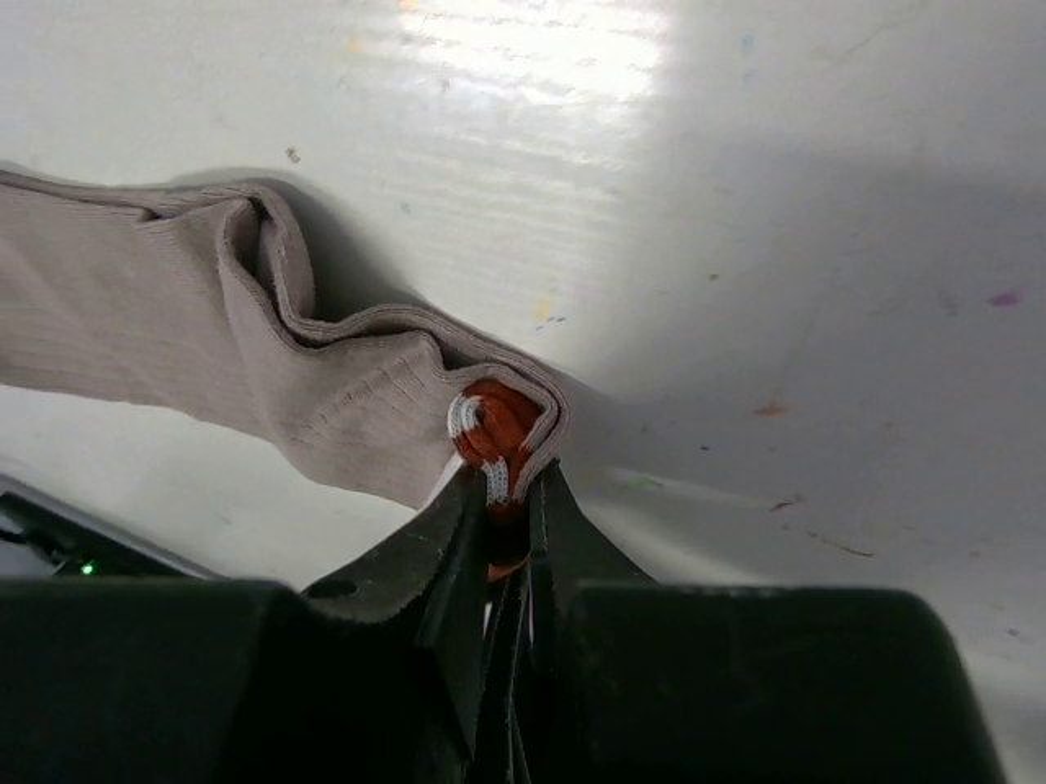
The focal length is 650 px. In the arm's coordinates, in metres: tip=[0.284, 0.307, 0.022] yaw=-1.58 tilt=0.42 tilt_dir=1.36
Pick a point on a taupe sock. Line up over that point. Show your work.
Taupe sock: pixel (154, 298)
Where the gripper would land: (532, 435)
Offset right in the picture ≈ -0.110 m
Offset up in the picture ≈ 0.013 m
Picture right, in the arm's axes = (cos(yaw), sin(yaw)) = (cos(-1.58), sin(-1.58)) = (-0.009, -1.000)
Picture up, in the arm's axes = (-sin(yaw), cos(yaw)) = (1.000, -0.009)
Move = offset right × picture right + offset up × picture up = -0.110 × (-0.009, -1.000) + 0.013 × (1.000, -0.009) = (0.014, 0.110) m
Target = tip + move = (0.284, 0.307) + (0.014, 0.110) = (0.298, 0.417) m
Length of the move = √(0.014² + 0.110²) = 0.111 m
Lined up already (within 0.02 m)? 0.111 ≥ 0.02, so no
